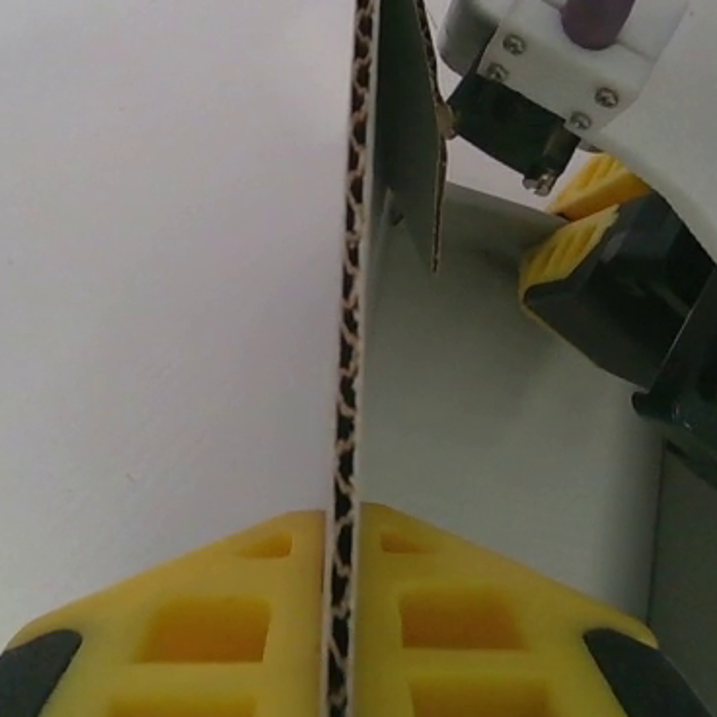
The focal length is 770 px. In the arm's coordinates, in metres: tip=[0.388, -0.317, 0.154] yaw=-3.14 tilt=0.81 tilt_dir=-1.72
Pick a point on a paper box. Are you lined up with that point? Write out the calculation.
Paper box: at (493, 423)
Going straight down, the gripper lands at: (241, 540)
Error right in the image ≈ 0.075 m
Error up in the image ≈ 0.034 m
Image right, in the arm's axes = (cos(yaw), sin(yaw)) = (cos(-3.14), sin(-3.14)) = (-1.000, -0.002)
Image up, in the arm's axes = (-sin(yaw), cos(yaw)) = (0.002, -1.000)
Move = error right * image right + error up * image up = 0.075 * (-1.000, -0.002) + 0.034 * (0.002, -1.000) = (-0.075, -0.034) m
Target = tip + move = (0.388, -0.317) + (-0.075, -0.034) = (0.313, -0.351) m
Distance to move = sqrt((-0.075)^2 + (-0.034)^2) = 0.082 m
Lined up (within 0.02 m)? 0.082 >= 0.02, so no
